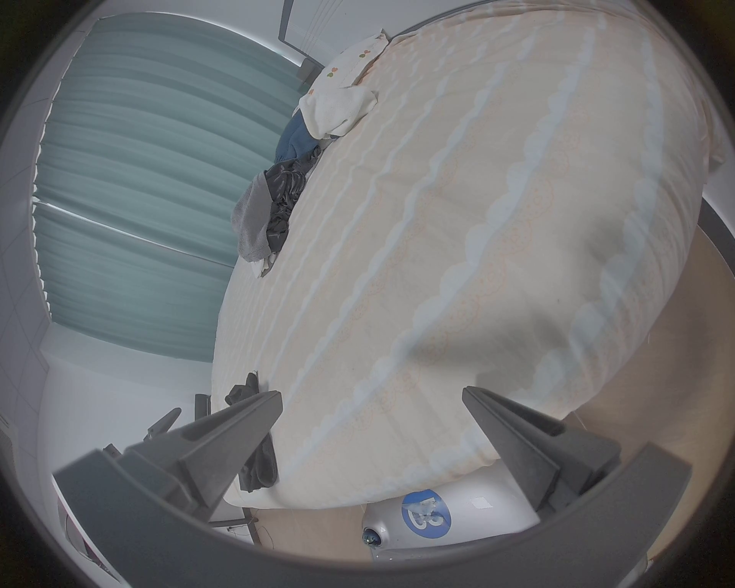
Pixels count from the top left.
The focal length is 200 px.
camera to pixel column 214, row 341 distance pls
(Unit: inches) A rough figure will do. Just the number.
82
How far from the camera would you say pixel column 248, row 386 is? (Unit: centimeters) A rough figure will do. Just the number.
34
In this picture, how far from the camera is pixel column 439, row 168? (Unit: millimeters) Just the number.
150
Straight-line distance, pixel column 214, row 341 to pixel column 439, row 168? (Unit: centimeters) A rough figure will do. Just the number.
287
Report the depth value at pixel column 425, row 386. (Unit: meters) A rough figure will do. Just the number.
0.12
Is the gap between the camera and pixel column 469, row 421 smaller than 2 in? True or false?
False.
